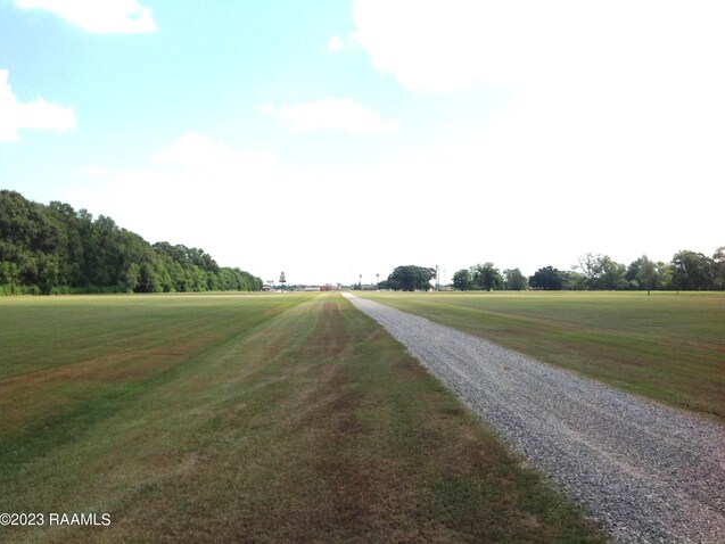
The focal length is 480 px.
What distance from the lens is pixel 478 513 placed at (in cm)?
537

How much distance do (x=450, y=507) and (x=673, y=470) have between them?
133 inches

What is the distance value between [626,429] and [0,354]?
19162 mm

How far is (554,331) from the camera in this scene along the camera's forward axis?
25120 millimetres

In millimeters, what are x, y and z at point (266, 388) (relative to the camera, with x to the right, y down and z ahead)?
(-2388, 2923, 11893)

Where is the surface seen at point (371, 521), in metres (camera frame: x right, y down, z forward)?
(0.10, 2.74, 5.22)

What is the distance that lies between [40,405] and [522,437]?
33.1 ft

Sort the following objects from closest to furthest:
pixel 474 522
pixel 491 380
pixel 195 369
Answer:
1. pixel 474 522
2. pixel 491 380
3. pixel 195 369

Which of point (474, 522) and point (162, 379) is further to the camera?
point (162, 379)

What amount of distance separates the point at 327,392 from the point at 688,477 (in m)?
7.27

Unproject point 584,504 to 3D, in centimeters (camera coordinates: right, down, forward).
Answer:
(257, 270, 553)

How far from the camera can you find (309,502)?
225 inches

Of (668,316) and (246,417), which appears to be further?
(668,316)

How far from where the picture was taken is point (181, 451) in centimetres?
762

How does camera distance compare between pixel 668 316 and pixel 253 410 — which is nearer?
pixel 253 410

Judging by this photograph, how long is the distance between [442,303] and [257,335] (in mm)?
41233

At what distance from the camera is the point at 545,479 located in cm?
624

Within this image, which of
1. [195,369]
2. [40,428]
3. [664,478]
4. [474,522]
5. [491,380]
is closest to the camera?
[474,522]

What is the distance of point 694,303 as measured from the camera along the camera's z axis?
57.2 meters

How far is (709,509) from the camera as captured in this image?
5.40 m

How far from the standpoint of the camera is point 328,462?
6.99 metres

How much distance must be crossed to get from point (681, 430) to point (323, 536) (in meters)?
6.91

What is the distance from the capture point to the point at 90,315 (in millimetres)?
35065
